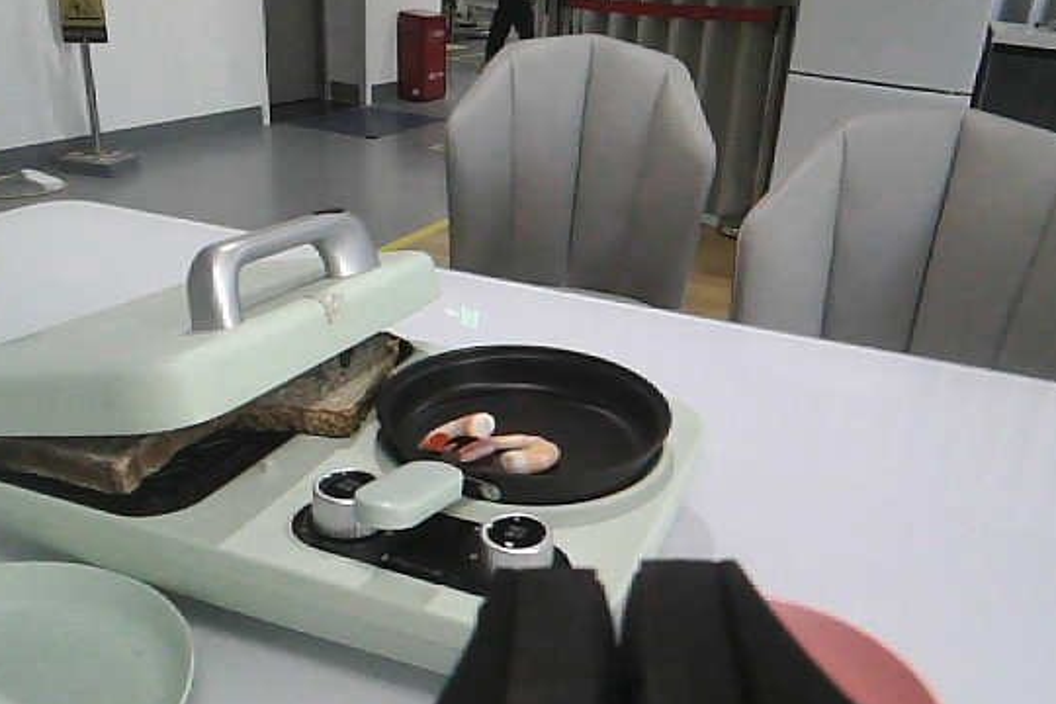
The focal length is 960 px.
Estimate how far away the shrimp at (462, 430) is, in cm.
51.1
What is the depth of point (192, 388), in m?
0.42
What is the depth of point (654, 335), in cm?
87.1
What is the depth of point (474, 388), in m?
0.60
